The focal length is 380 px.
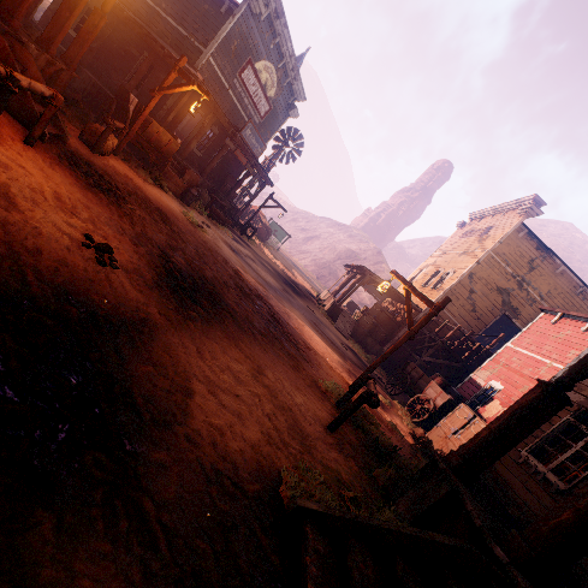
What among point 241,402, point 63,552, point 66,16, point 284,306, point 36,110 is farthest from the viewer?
point 284,306

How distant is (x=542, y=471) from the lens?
7.51m

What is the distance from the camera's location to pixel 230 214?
910 inches

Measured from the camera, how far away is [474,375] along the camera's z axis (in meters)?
17.9

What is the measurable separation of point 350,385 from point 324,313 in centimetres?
1301

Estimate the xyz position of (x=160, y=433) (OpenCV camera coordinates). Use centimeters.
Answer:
(-102, 106, 277)

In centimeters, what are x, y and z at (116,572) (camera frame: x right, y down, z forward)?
(-85, 134, 167)

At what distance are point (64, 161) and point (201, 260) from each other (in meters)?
3.36

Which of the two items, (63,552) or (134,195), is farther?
(134,195)

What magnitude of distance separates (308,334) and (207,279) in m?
5.32

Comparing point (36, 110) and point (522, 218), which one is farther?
point (522, 218)

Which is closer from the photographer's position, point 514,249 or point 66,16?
point 66,16

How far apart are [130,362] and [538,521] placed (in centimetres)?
409

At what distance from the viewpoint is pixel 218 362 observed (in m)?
4.72

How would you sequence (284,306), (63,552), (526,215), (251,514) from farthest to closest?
1. (526,215)
2. (284,306)
3. (251,514)
4. (63,552)

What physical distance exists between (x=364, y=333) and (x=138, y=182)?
54.3 feet

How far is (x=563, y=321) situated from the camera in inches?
640

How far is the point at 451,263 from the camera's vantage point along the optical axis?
87.7ft

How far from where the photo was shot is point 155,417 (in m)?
2.87

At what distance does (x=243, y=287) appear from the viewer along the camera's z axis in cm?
1034

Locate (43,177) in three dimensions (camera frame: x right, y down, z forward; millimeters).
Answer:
(-3516, -1627, 5249)

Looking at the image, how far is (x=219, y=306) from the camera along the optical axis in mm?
7004

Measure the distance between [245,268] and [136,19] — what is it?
35.6 ft
